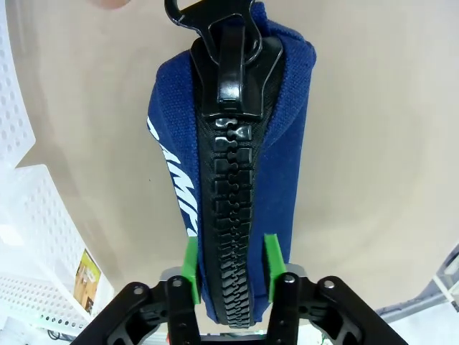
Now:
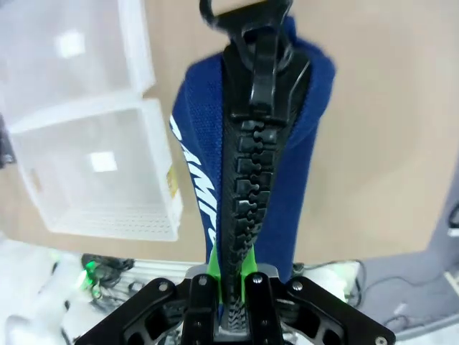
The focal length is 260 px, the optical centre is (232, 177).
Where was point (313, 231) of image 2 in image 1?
hidden
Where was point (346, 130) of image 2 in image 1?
[345, 198]
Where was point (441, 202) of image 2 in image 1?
[447, 253]
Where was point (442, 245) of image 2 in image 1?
hidden
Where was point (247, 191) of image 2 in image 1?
moved
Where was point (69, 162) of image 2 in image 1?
out of view
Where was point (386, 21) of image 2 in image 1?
[430, 22]
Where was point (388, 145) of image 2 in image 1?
[401, 209]
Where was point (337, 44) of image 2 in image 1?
[348, 58]
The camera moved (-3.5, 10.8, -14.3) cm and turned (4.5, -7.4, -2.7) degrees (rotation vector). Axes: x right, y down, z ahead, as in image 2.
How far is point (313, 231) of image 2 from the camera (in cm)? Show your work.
Same point in image 1: hidden, so can't triangulate
Estimated depth ≈ 43.8 cm
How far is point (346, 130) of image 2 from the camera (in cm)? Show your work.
Same point in image 1: (345, 198)
Lens distortion: too large to triangulate
Estimated depth ≈ 34.4 cm
